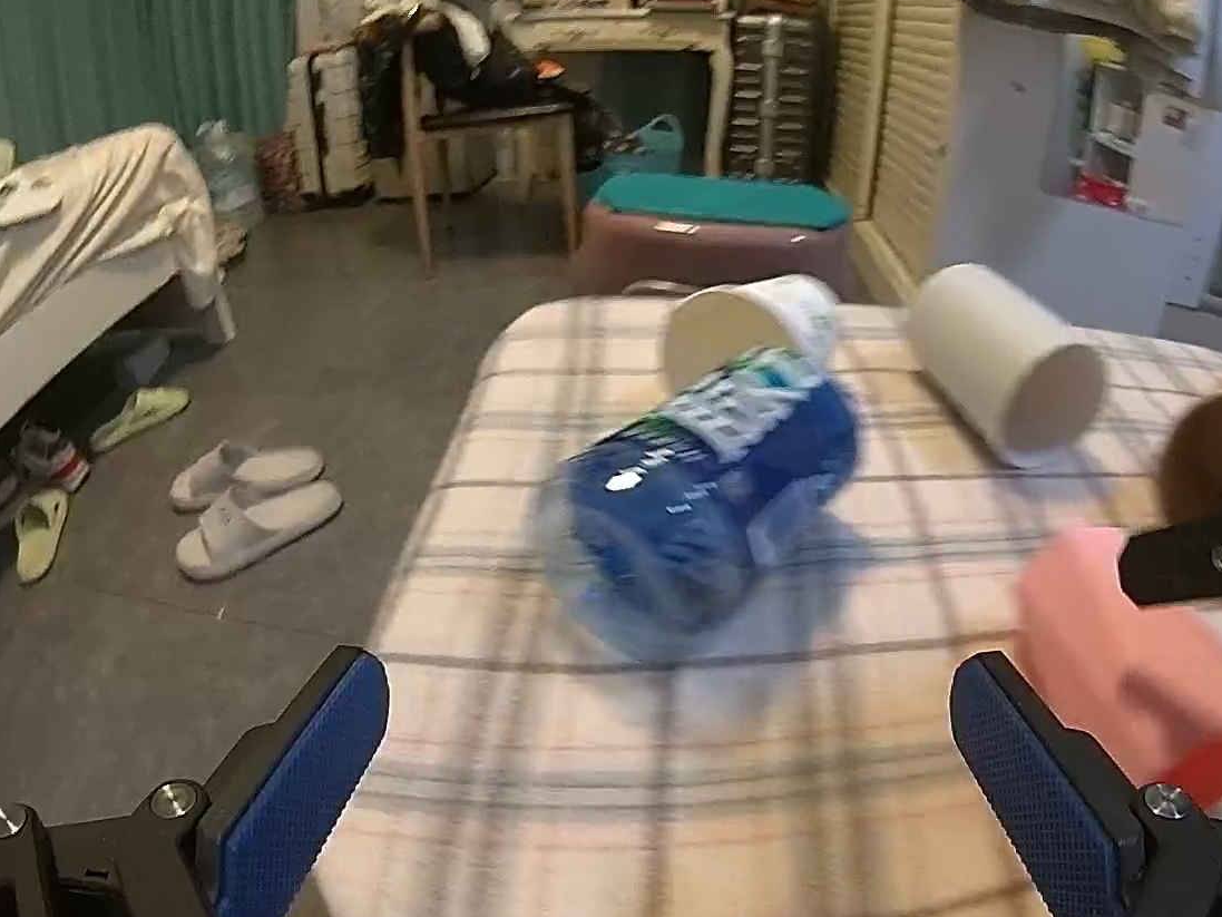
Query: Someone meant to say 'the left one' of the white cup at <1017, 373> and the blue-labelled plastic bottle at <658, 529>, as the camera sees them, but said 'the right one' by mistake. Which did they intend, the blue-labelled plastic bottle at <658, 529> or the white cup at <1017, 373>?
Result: the blue-labelled plastic bottle
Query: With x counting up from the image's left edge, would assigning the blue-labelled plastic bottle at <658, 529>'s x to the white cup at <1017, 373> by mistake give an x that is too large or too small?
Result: too small
